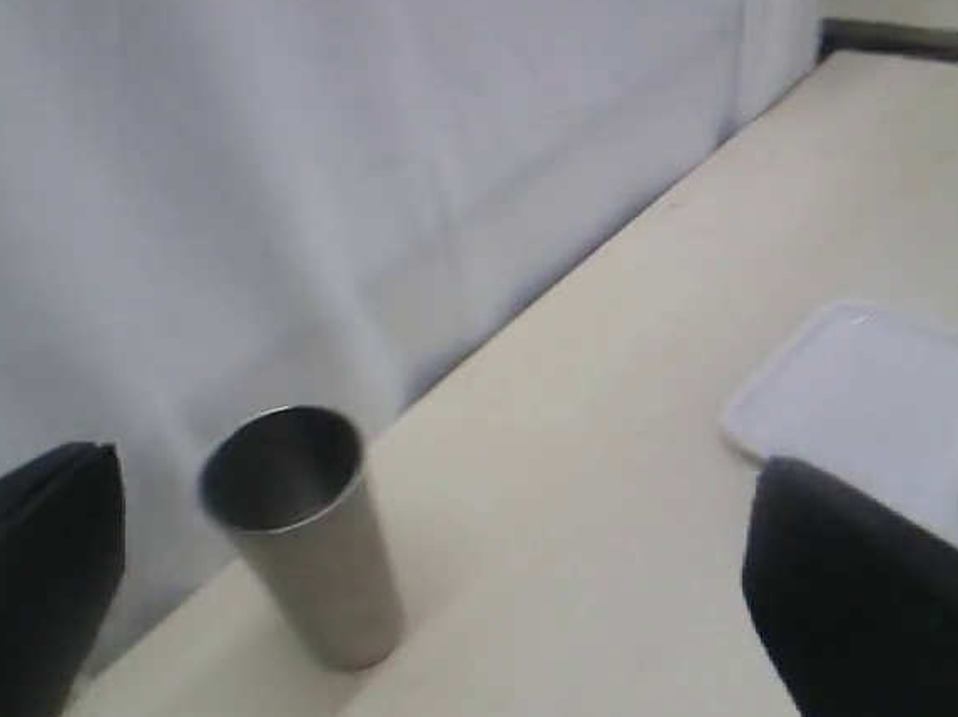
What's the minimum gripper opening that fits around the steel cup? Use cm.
6.9

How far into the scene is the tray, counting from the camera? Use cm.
59.0

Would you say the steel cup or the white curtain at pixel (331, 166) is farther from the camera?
white curtain

